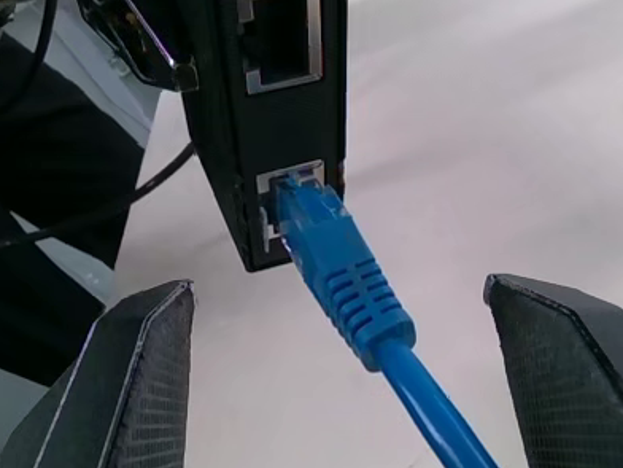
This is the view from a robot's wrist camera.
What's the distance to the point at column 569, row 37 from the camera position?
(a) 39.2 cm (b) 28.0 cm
(b)
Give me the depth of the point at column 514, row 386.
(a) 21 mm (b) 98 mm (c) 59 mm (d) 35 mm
(b)
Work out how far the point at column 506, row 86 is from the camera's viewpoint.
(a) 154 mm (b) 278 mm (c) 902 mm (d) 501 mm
(b)
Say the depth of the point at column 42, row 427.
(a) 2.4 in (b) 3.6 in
(a)
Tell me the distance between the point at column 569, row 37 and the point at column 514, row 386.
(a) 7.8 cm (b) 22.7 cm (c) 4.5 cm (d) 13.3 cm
(b)
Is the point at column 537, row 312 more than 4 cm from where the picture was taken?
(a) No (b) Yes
(b)
